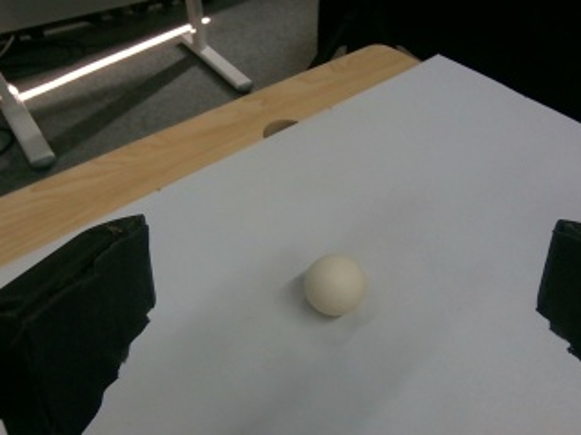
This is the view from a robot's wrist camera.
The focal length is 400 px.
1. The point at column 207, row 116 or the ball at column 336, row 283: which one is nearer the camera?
the ball at column 336, row 283
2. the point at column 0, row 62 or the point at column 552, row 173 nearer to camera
the point at column 552, row 173
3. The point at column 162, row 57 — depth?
approx. 1747 mm
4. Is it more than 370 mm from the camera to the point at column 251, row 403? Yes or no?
no
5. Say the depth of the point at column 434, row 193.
approx. 344 mm
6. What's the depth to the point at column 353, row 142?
approx. 386 mm
